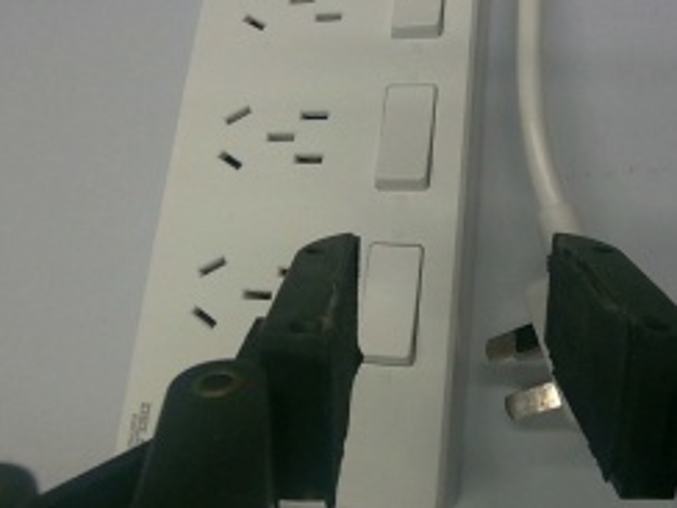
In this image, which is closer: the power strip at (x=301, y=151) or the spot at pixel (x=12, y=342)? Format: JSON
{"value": "power strip at (x=301, y=151)"}
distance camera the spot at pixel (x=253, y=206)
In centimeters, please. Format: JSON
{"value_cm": 16.6}
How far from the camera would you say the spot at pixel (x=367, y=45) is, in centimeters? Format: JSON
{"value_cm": 16.7}
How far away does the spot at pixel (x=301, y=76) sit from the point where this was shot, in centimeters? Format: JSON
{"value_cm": 17.1}
